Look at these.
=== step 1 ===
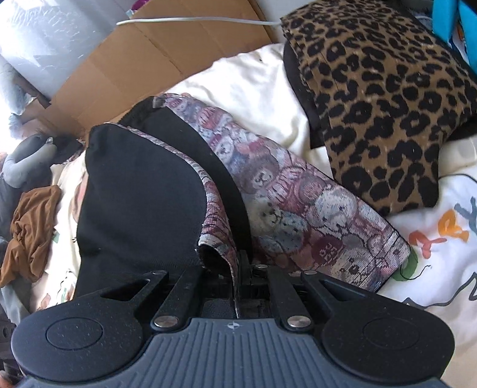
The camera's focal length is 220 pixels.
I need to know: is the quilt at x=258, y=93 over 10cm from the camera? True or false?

True.

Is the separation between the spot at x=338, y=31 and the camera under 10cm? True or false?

False.

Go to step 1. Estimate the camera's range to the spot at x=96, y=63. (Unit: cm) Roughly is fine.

Somewhere near 44cm.

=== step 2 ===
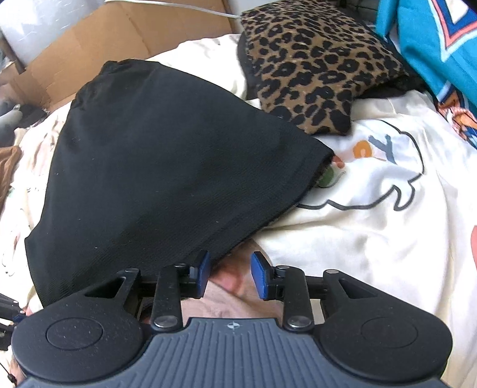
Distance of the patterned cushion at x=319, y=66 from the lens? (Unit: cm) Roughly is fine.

About 23cm.

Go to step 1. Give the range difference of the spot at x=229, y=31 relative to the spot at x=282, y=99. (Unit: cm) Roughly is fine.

It's 10cm farther away.

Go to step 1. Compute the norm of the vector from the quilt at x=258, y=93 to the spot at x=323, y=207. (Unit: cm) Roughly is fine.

Straight line: 21cm.

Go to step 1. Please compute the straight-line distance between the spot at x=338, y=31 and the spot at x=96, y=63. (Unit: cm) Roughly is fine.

The distance is about 58cm.

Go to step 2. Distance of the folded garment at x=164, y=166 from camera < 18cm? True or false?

False.

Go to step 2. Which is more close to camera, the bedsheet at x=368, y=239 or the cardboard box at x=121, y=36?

That's the bedsheet.

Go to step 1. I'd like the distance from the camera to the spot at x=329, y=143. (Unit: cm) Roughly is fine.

Depth: 19cm.

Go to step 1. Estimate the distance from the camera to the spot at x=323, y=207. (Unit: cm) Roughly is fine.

About 17cm from the camera.

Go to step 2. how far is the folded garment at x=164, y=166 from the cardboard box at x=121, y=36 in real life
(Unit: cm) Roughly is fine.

49cm

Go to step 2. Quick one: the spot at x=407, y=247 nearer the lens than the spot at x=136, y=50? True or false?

True.

